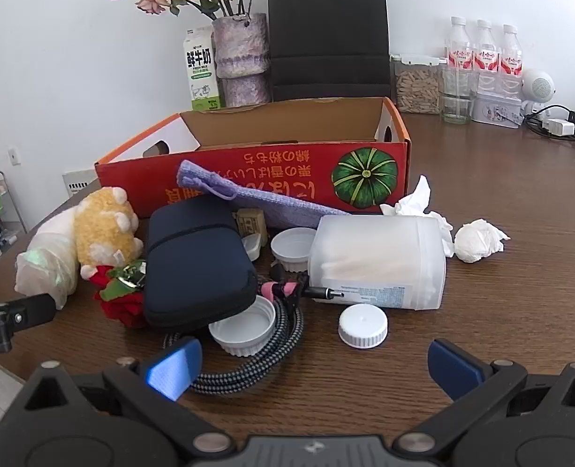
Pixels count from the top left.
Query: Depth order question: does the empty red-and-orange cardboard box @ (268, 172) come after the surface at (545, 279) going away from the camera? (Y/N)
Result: Y.
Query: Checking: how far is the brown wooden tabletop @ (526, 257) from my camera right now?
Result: Depth: 0.244 metres.
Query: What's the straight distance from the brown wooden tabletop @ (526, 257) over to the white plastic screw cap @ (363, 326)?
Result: Approximately 0.167 metres.
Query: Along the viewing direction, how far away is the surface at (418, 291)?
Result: Estimated at 0.197 metres.
